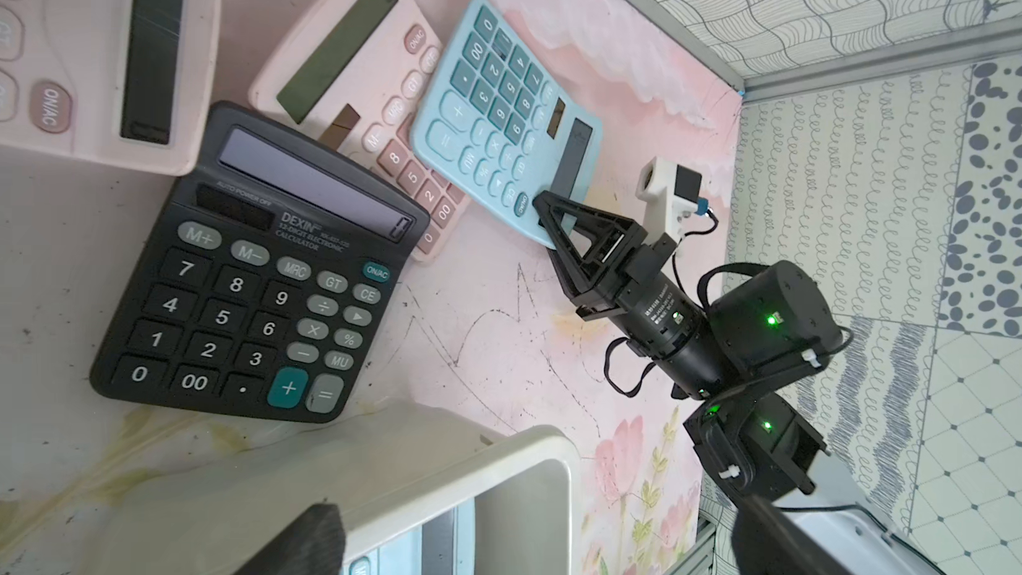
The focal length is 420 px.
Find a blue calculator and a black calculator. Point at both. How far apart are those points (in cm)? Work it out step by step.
Blue calculator: at (503, 133), depth ≈ 31.1 cm
Black calculator: at (280, 244), depth ≈ 22.6 cm
Offset in the image plane ≈ 14.2 cm
Depth offset = 31.1 − 22.6 = 8.5 cm
Straight-line distance = √(offset in the image plane² + depth offset²) = √(14.2² + 8.5²) = 16.5 cm
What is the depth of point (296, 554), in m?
0.080
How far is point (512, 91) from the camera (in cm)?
31.1
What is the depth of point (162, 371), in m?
0.204
